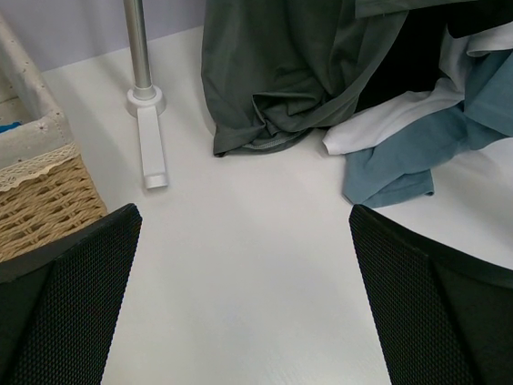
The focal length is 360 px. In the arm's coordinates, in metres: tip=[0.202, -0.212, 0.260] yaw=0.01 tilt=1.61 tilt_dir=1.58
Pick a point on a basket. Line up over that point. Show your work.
Basket: at (27, 194)
Going straight down, the gripper lands at: (237, 368)
Offset right in the image ≈ -0.191 m
Offset up in the image ≈ 0.108 m
Image right, in the arm's axes = (cos(yaw), sin(yaw)) = (cos(0.01), sin(0.01)) = (1.000, 0.010)
Image up, in the arm's axes = (-sin(yaw), cos(yaw)) = (-0.010, 1.000)
Move = offset right × image right + offset up × image up = -0.191 × (1.000, 0.010) + 0.108 × (-0.010, 1.000) = (-0.192, 0.106) m
New position = tip + move = (0.202, -0.212) + (-0.192, 0.106) = (0.010, -0.106) m
Distance to move = √((-0.192)² + 0.106²) = 0.219 m
Lined up to begin with (within 0.02 m)? 0.219 ≥ 0.02, so no
